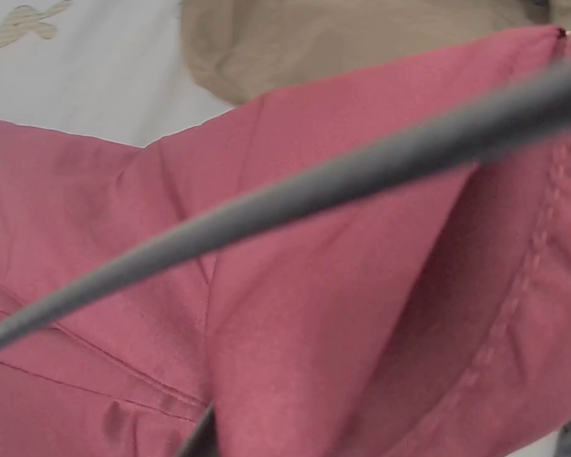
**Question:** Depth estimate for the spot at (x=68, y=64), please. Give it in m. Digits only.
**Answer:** 0.219

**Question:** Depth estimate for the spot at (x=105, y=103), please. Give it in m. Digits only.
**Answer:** 0.216

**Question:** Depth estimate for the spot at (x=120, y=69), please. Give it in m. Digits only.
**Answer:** 0.225

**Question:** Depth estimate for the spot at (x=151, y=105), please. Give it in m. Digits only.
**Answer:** 0.222

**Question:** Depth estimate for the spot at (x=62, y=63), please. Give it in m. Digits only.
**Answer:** 0.218

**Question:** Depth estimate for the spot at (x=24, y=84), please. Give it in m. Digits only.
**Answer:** 0.207

